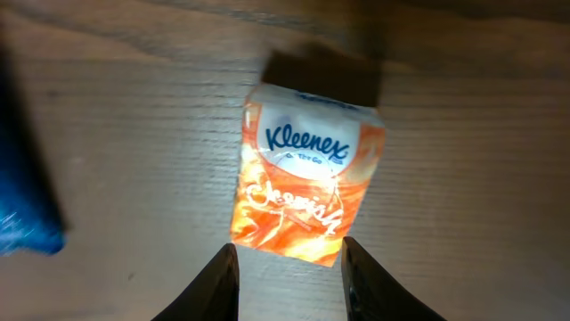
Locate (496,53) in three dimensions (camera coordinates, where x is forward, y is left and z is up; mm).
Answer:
(113, -85, 42)

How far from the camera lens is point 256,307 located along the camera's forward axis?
19.8 centimetres

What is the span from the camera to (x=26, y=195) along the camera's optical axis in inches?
5.87

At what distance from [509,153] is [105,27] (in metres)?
0.187

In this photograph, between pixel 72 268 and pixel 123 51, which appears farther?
pixel 72 268

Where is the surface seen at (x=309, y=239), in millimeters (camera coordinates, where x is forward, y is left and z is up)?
(123, -11, -34)

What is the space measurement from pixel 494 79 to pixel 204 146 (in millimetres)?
131

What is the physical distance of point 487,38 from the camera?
0.364 ft

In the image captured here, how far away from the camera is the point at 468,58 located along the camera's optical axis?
115mm

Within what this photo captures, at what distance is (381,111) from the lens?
0.420 feet

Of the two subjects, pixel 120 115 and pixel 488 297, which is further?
pixel 488 297

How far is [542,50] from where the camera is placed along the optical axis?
0.365 ft

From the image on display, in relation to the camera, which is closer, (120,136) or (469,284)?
(120,136)

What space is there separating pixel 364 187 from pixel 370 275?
5.0cm

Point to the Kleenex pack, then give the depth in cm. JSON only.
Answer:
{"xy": [306, 174], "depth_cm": 11.0}

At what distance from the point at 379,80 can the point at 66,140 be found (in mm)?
157

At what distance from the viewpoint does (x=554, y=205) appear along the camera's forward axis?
5.62 inches

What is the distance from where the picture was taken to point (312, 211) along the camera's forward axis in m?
0.117
